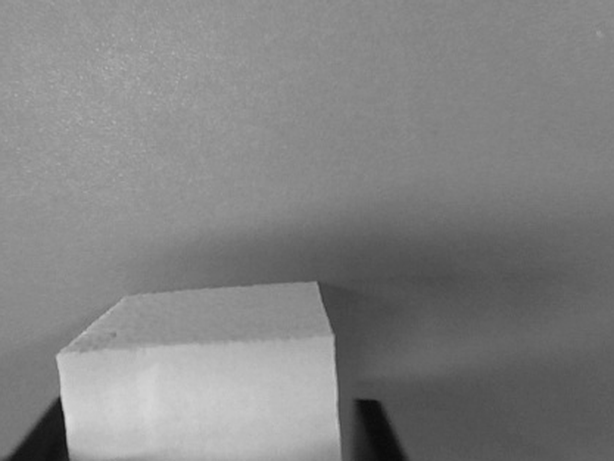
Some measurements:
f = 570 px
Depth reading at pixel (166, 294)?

16.9 cm

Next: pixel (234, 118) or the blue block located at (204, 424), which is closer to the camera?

the blue block located at (204, 424)

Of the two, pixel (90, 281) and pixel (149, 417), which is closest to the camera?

pixel (149, 417)

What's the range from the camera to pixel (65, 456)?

13.5 cm

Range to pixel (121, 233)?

17.3 cm

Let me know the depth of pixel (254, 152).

17.4 cm

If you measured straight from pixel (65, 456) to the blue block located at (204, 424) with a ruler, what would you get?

4.6 cm

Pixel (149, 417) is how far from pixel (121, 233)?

7.5 cm

